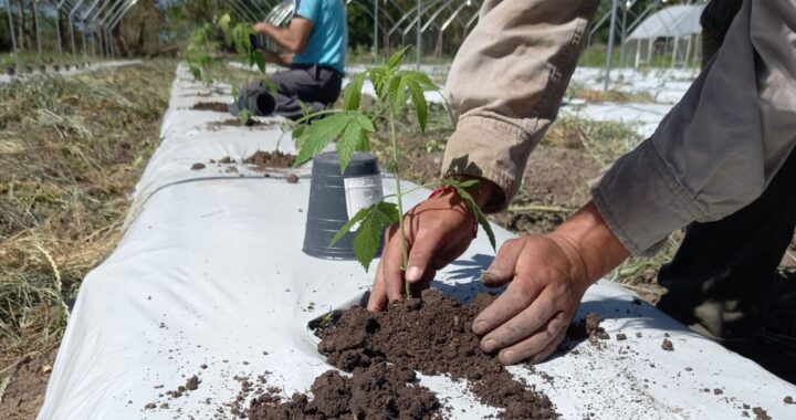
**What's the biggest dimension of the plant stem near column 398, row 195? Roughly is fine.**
approx. 234 mm

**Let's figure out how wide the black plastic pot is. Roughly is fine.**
approx. 129 mm

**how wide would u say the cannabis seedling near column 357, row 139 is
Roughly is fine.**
approx. 272 mm

